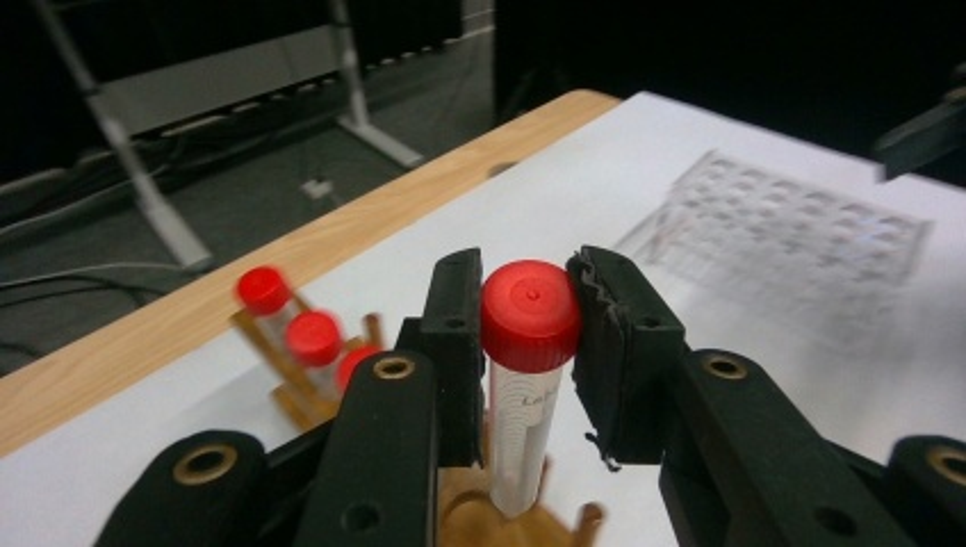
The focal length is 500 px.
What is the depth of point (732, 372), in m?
0.070
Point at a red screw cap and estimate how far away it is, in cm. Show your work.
Pixel: (263, 290)
Edge pixels: (241, 301), (284, 280)
Span in the image = sqrt((284 - 241)^2 + (301 - 280)^2) = 48 px
Physical span ≈ 1.9 cm
Depth = focal length * physical span / span in the image = 500 * 1.9 / 48 = 19.8 cm
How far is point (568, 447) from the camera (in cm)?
29.3
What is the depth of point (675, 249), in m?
0.396
